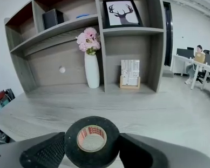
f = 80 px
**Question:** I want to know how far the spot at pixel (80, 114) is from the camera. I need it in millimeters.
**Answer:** 265 mm

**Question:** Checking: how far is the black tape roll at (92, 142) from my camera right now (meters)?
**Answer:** 0.169 m

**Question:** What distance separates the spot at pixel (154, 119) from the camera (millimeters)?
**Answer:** 228 mm

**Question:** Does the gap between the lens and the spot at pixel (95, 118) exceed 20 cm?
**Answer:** Nope

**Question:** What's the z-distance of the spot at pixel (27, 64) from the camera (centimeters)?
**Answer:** 47.7 cm

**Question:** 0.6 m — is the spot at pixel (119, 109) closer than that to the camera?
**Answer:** Yep

